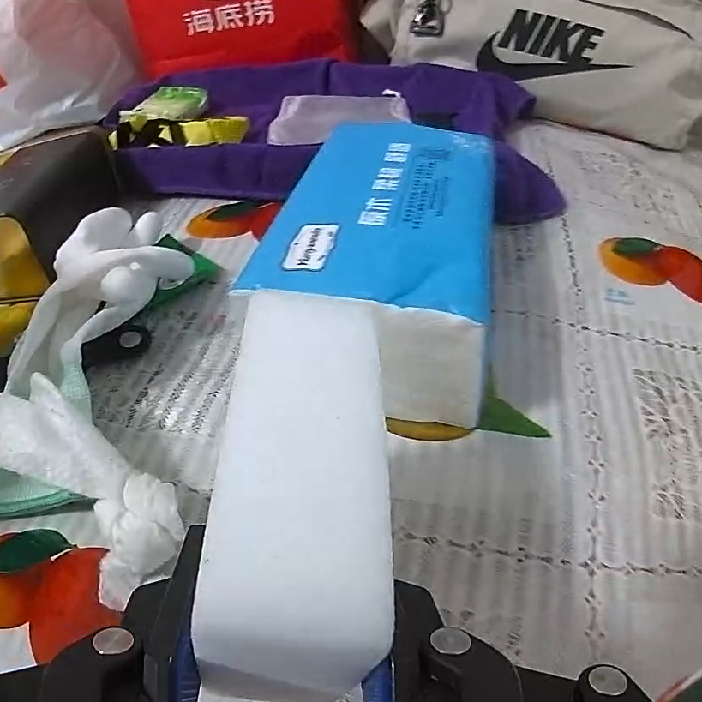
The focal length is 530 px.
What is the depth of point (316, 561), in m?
0.08
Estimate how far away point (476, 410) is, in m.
0.18
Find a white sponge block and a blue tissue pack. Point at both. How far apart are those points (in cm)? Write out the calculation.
White sponge block: at (292, 618), depth: about 7.7 cm
Blue tissue pack: at (387, 219), depth: about 18.4 cm
Gap across the image: about 10.8 cm
Depth gap = 18.4 - 7.7 = 10.7 cm
Total distance = sqrt(gap across the image^2 + depth gap^2) = sqrt(10.8^2 + 10.7^2) = 15.2 cm
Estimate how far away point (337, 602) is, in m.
0.08
